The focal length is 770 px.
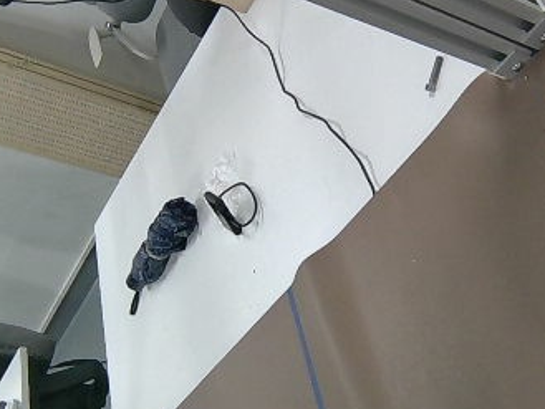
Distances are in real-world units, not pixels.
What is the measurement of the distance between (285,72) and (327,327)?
0.50 metres

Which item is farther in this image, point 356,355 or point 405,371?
point 356,355

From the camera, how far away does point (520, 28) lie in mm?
593

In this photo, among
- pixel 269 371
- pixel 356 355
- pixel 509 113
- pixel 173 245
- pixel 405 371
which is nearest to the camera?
pixel 509 113

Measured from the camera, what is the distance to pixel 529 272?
1.947 feet

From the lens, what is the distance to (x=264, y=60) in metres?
1.24

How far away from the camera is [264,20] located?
126.7 centimetres

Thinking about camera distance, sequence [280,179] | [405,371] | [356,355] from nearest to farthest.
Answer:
1. [405,371]
2. [356,355]
3. [280,179]

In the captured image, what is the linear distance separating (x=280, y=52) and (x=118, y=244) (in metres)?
0.66

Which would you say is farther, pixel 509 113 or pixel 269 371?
pixel 269 371

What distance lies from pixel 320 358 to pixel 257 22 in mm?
668

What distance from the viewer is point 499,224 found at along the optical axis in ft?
2.06

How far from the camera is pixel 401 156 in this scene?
913 mm

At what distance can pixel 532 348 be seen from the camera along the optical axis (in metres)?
0.58

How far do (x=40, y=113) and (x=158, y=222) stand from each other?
166.2 centimetres

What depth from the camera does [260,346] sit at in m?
0.92

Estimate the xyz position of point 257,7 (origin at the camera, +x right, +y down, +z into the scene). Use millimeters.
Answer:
(-24, -328, 1292)

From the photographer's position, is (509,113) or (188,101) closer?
(509,113)

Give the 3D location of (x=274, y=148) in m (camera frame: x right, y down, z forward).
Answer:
(0.003, -0.086, 1.173)

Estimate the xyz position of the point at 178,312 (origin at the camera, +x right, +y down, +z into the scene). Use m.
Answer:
(-0.167, 0.191, 1.364)

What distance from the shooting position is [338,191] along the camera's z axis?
101.1 cm

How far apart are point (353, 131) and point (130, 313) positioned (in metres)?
0.74

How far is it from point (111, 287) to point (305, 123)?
2.425 ft
